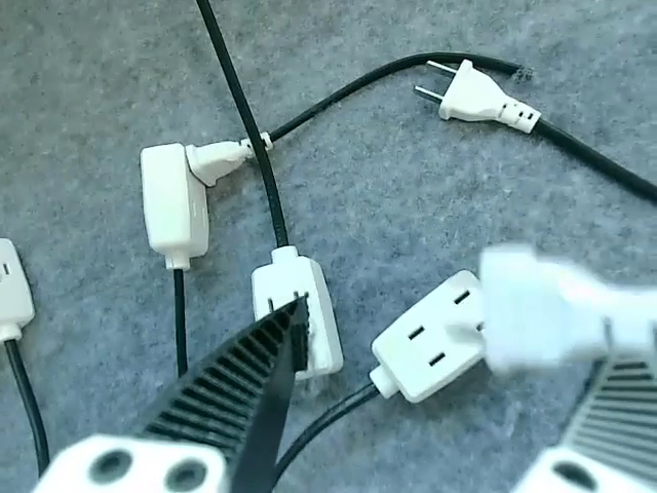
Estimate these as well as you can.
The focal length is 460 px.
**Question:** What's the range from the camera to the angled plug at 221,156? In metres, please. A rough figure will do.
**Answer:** It's about 0.23 m away.

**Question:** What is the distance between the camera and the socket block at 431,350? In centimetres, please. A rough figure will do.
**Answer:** I'd estimate 18 cm.

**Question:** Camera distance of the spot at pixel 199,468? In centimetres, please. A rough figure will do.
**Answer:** About 8 cm from the camera.

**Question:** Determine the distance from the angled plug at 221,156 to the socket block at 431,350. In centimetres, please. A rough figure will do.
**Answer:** It's about 14 cm.

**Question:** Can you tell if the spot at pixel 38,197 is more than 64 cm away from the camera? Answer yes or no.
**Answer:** No.

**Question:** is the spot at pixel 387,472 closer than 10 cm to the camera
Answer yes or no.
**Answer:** No.

